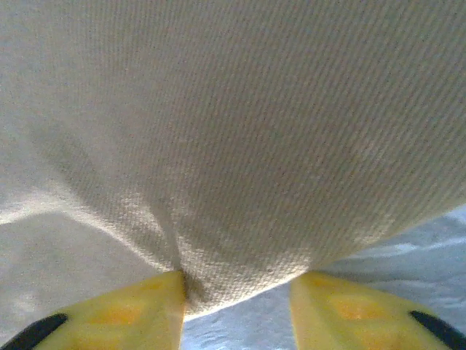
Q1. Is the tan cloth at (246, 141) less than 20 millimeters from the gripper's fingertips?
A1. no

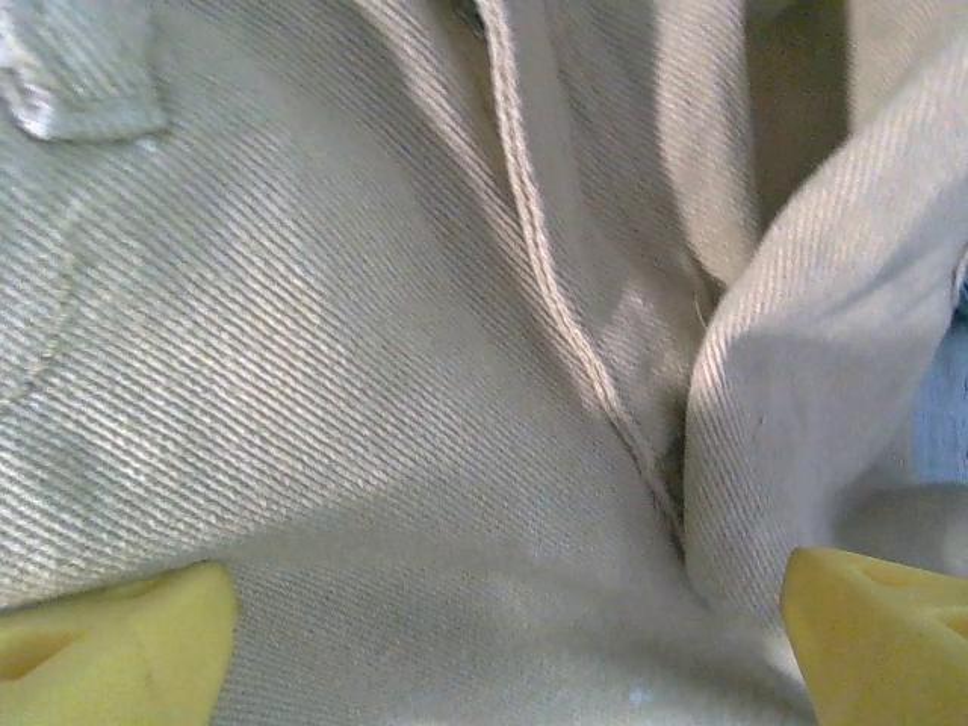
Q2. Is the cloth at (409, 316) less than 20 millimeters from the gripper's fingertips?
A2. no

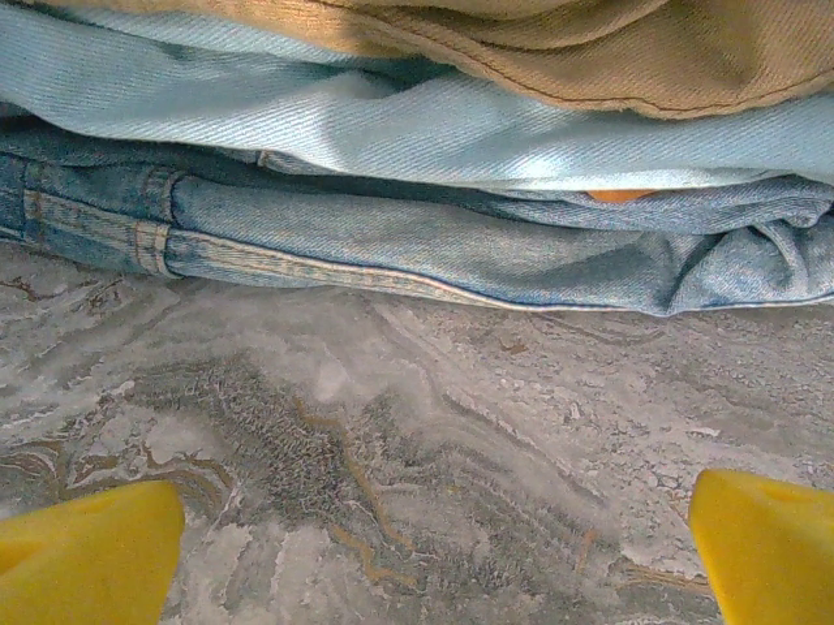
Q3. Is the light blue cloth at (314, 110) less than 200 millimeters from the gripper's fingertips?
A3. yes

